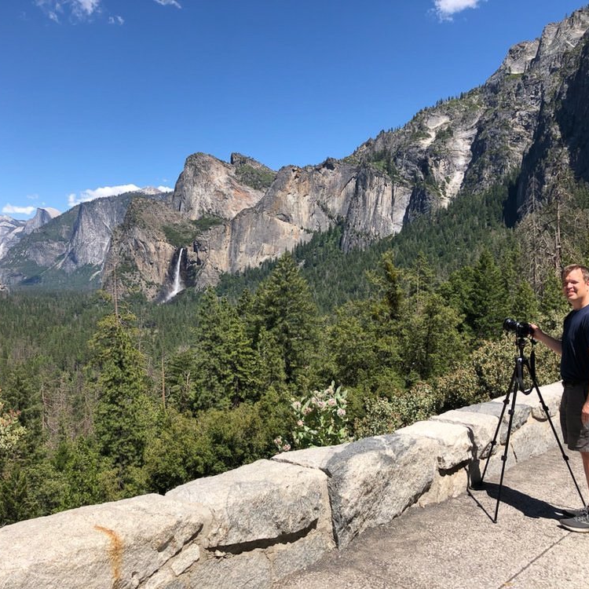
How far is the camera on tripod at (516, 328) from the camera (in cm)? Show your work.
Endpoints: (502, 324), (533, 333)
Actual size ≈ 31.6 cm
Apparent size = √((533 − 502)² + (333 − 324)²) = 32 px
Focal length ≈ 480 px
Depth = focal length × actual size / apparent size = 480 × 31.6 / 32 = 474.0 cm
